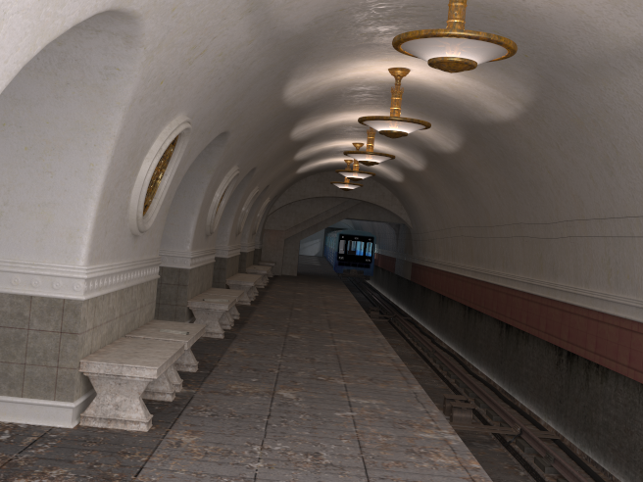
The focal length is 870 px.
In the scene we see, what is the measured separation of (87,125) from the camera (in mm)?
6321

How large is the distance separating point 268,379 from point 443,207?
14.1 m

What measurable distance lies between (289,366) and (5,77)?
7.11 meters

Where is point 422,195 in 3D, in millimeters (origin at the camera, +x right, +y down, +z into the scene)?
(2921, -1319, 25172)

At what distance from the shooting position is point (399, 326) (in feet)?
91.3

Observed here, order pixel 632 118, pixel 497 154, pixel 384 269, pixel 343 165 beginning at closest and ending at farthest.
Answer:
pixel 632 118 → pixel 497 154 → pixel 343 165 → pixel 384 269

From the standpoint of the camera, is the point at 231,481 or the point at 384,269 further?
the point at 384,269

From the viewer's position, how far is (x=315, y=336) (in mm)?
14080

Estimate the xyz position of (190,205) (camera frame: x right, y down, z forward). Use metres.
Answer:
(-1.90, -0.52, 12.53)

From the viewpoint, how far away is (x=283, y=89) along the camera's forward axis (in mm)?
11371

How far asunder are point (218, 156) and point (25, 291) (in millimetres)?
5728

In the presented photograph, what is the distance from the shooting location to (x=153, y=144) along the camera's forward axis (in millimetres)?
7671

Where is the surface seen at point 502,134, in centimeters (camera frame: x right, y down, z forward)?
(277, -163, 1339)

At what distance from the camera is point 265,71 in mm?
9562

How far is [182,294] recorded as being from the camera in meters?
12.6

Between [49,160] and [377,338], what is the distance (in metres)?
9.01

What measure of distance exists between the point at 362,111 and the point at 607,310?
647 cm

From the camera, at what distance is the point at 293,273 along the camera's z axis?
33.6m

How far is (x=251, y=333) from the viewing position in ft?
44.8

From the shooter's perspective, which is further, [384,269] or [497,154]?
[384,269]

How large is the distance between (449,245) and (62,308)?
59.1ft

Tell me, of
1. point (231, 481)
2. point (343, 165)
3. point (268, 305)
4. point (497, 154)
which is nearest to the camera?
point (231, 481)

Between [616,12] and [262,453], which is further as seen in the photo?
[616,12]
